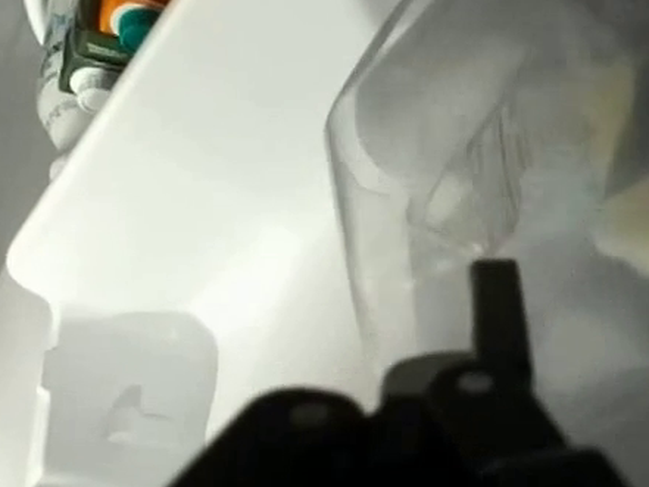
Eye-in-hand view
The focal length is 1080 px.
Query: What's the camera depth reading for pixel x=96, y=468? Tell me briefly.
Result: Roughly 686 mm.
Query: Tell me the distance from the viewpoint to pixel x=449, y=397. Tell me briefly.
Result: It's roughly 122 mm from the lens.
Query: Would pixel x=34, y=175 be more than 500 mm from the camera in this shot? Answer yes or no.
Result: yes
